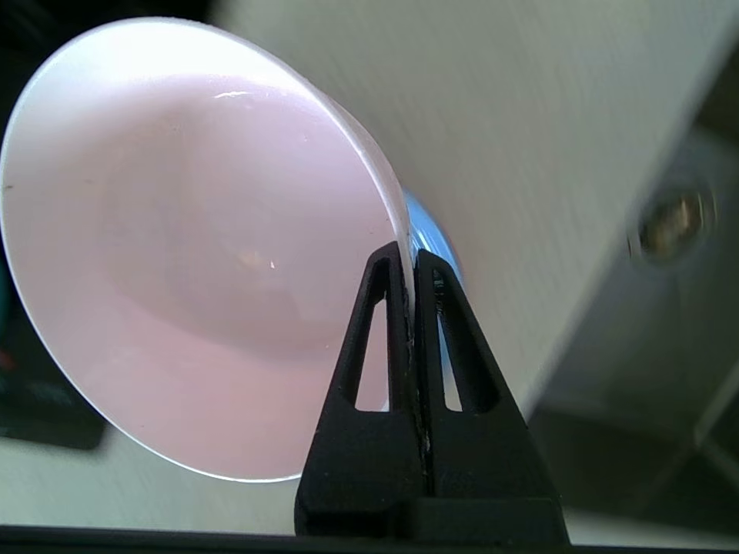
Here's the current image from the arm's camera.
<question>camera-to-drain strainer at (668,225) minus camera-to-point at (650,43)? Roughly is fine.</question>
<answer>12 inches</answer>
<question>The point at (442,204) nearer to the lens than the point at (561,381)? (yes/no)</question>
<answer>yes</answer>
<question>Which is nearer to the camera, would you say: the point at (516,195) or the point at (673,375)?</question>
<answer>the point at (516,195)</answer>
